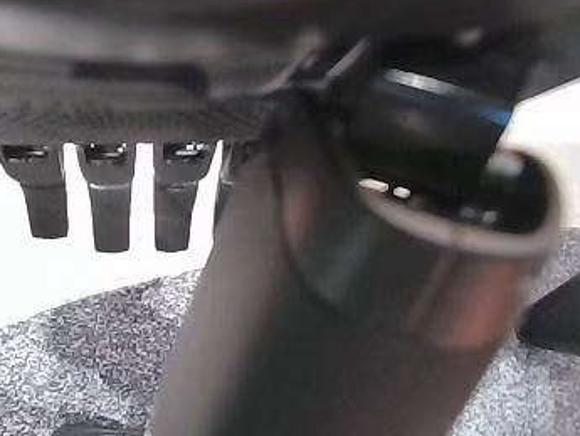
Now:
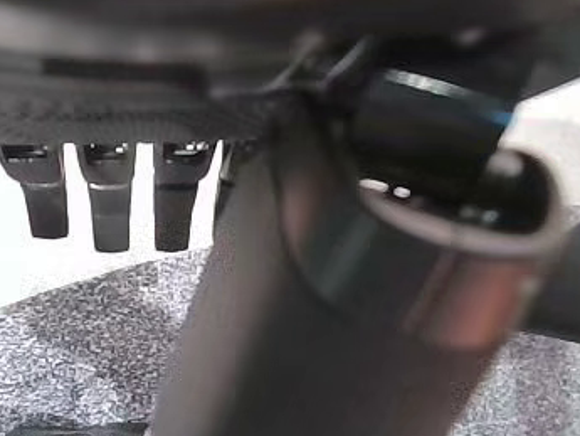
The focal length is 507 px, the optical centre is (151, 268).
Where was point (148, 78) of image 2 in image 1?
on the gripper
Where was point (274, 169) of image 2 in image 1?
on the gripper
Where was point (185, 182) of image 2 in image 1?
on the gripper
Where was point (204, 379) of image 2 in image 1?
on the gripper
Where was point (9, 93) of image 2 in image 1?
on the gripper
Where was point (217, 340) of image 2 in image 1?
on the gripper
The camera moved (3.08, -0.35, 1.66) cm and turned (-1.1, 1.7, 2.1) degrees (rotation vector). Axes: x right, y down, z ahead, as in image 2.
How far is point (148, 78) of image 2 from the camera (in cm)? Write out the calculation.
Same point in image 1: it moves with the camera, so can't triangulate
Estimated depth: about 5.7 cm
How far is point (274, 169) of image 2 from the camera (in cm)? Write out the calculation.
Same point in image 1: it moves with the camera, so can't triangulate
Estimated depth: about 5.4 cm
